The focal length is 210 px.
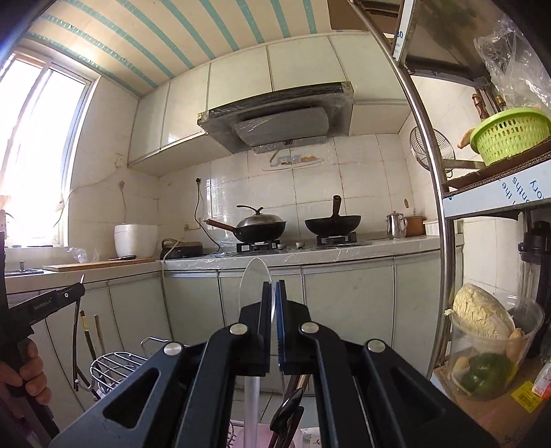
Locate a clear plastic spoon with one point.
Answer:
(252, 285)

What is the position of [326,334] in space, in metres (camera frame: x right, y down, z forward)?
(0.021, 0.040, 0.076)

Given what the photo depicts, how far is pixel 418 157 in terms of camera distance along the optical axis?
1.264 ft

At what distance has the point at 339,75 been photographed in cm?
95.7

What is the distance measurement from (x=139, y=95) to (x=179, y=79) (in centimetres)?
47.4

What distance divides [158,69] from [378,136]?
1.797 meters

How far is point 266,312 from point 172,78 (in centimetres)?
199.3

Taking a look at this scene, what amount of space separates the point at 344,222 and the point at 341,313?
1.415ft

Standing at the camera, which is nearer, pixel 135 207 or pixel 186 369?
pixel 186 369

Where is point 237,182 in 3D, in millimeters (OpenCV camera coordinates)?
(-269, -388, 1537)

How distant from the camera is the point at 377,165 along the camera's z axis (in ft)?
4.224

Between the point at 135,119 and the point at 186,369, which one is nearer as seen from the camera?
the point at 186,369

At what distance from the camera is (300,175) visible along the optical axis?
1423 mm

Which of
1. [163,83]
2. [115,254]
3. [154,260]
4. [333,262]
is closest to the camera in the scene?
[333,262]

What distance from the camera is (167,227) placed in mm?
1688

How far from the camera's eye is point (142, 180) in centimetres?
152.9

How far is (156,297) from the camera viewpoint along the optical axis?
97.7 centimetres

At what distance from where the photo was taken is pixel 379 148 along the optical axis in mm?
1283
